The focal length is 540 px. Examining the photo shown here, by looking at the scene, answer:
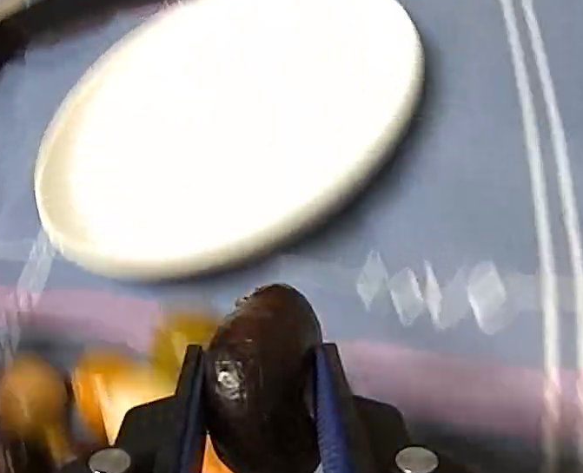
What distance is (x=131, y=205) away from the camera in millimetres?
316

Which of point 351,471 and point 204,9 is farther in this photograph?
point 204,9

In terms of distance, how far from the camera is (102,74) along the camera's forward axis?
1.255ft

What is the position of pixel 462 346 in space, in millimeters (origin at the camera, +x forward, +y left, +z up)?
(203, -69, -44)

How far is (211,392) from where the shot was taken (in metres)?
0.11

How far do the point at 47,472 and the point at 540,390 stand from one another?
0.681 feet

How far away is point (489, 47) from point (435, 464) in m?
0.27

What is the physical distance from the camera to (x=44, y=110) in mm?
438

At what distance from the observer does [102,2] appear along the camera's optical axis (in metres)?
0.48

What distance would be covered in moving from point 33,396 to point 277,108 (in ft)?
0.71

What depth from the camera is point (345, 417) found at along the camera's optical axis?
0.09 metres

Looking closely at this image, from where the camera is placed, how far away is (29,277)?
12.70 inches

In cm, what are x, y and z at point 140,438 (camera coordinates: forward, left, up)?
(8.5, 2.6, -3.5)

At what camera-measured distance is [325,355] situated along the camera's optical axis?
119mm

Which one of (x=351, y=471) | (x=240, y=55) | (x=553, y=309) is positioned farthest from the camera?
(x=240, y=55)

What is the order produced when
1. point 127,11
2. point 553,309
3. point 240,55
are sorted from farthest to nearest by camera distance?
1. point 127,11
2. point 240,55
3. point 553,309

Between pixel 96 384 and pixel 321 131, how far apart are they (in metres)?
0.18

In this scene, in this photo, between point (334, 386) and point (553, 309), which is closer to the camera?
point (334, 386)

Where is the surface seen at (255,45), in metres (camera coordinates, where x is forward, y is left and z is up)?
(0.365, 0.025, 0.137)

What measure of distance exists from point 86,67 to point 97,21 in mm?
91

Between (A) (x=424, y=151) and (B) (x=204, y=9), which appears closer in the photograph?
(A) (x=424, y=151)

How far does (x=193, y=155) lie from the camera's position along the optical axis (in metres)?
0.33

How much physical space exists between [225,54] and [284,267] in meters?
0.19
